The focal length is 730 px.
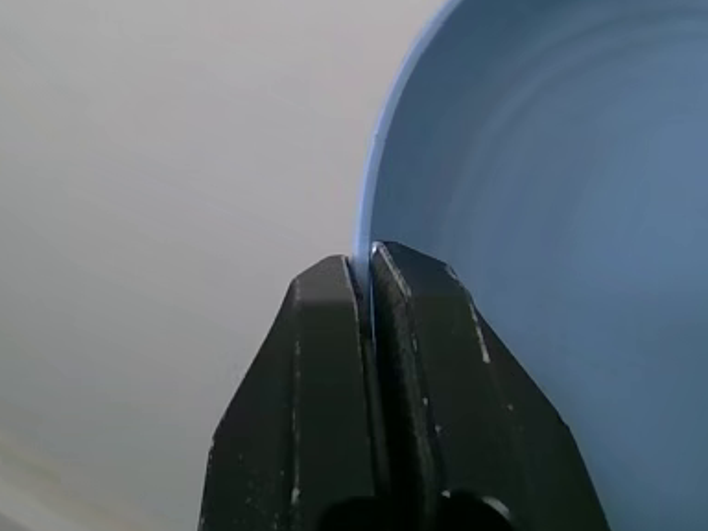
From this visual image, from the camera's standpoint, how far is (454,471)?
65 mm

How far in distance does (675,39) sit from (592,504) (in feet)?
0.387

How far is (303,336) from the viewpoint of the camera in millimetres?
76

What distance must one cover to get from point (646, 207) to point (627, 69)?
0.029 m

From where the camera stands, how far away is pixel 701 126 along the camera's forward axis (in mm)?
152

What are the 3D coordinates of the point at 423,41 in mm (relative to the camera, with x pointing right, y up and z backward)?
(12, 38, -122)

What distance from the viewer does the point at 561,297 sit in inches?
5.34

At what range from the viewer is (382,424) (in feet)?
0.250

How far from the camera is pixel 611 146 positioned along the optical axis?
0.143 meters

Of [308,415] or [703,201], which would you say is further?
[703,201]

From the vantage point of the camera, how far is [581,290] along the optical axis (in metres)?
0.136

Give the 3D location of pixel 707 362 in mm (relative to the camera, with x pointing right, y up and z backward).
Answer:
(61, -17, -132)

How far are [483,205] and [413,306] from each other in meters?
0.057

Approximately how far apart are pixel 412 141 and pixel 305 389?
64mm

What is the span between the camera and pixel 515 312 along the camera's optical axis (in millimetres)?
133

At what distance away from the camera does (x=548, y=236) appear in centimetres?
13.6

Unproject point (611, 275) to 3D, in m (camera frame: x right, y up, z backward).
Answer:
(0.047, -0.002, -0.137)

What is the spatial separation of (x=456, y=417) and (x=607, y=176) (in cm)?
8.8

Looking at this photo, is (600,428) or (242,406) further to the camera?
(600,428)

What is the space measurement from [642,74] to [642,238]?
0.035m

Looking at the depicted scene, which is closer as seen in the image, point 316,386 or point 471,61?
point 316,386
